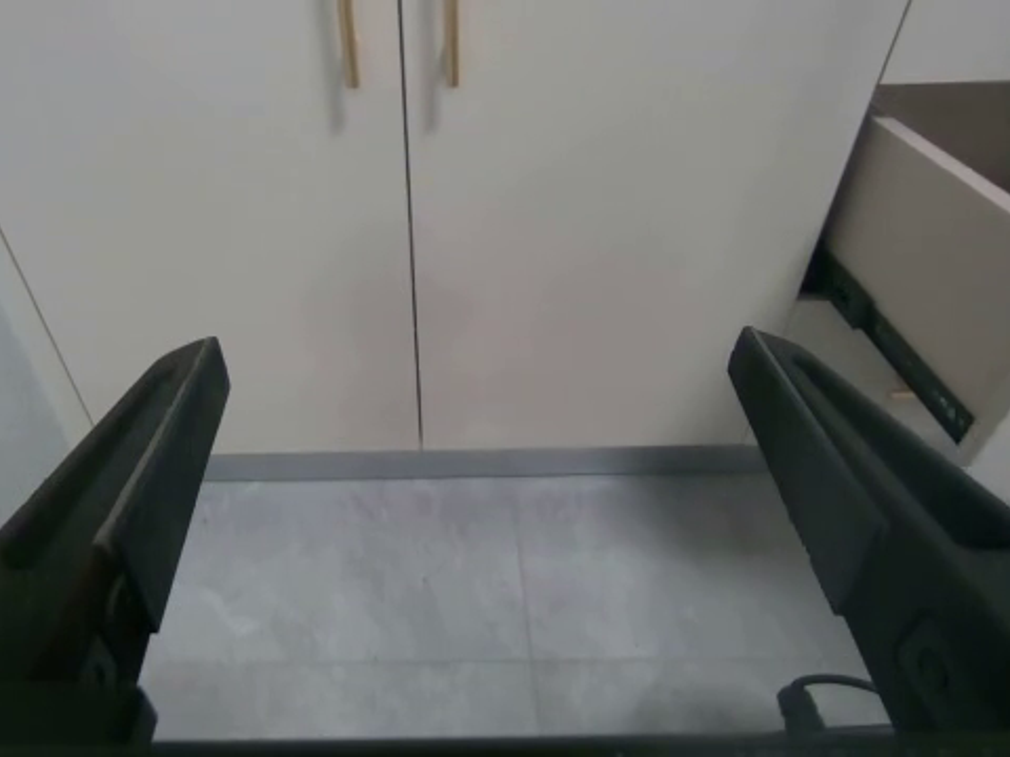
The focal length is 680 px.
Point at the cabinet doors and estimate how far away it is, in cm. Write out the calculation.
Position in the image: (602, 190)
Edge pixels: (413, 224), (819, 224)
Apparent size = 819 − 413 = 406 px
Real size ≈ 41.4 cm
Depth = focal length × real size ÷ apparent size = 680 × 41.4 ÷ 406 = 69.3 cm
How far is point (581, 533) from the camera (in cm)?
94.2
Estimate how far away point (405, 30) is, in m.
0.56
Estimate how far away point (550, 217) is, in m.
0.68
